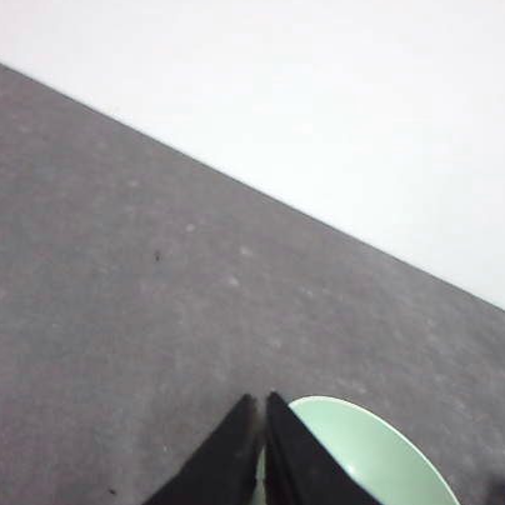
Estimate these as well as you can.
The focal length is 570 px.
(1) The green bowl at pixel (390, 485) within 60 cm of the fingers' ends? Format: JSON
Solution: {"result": true}
